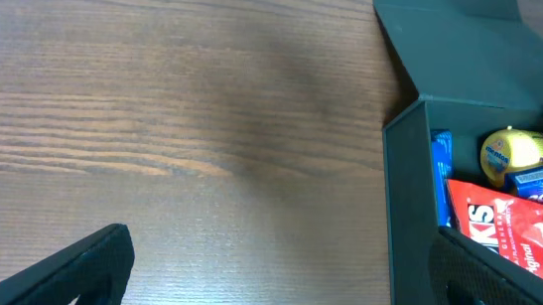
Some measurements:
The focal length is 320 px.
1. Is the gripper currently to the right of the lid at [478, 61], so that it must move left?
no
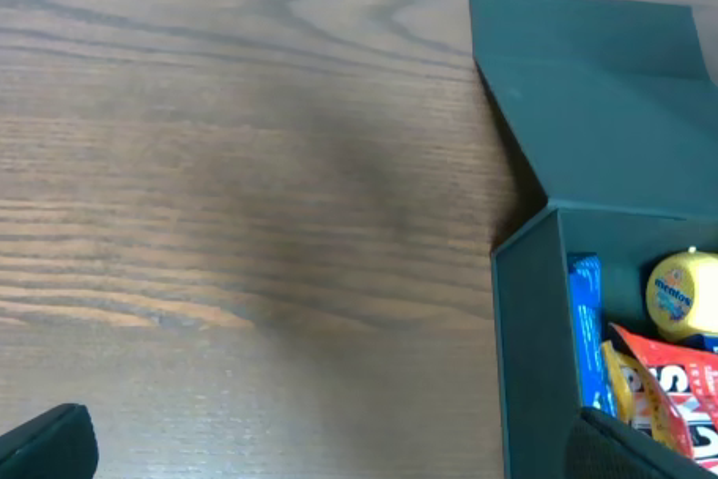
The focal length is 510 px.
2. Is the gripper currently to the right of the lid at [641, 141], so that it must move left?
no
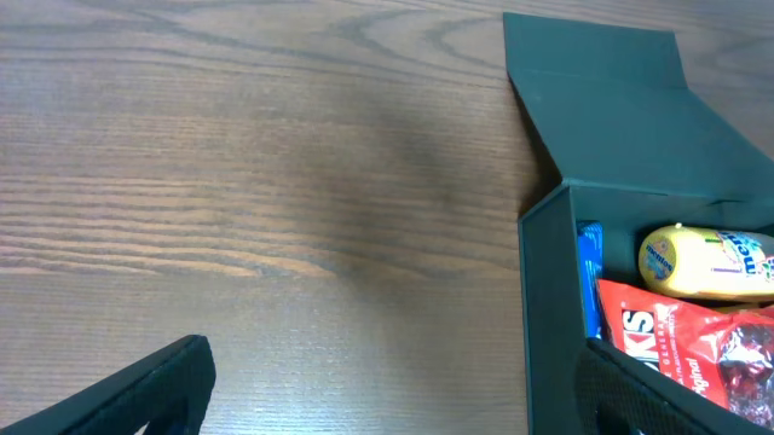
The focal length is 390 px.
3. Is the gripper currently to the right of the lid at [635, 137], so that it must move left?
no
